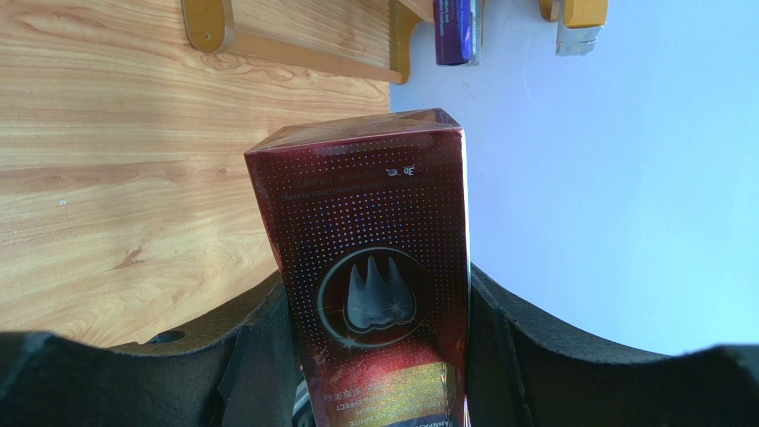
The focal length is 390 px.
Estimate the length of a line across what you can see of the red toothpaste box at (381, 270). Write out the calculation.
True size ~ 5.2 cm
Opposite edges: (281, 274), (469, 267)
Size in pixels = sqrt((469 - 281)**2 + (274 - 267)**2) = 188 px
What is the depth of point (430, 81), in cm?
73.5
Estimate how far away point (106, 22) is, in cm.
25.7
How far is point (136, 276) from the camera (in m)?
0.287
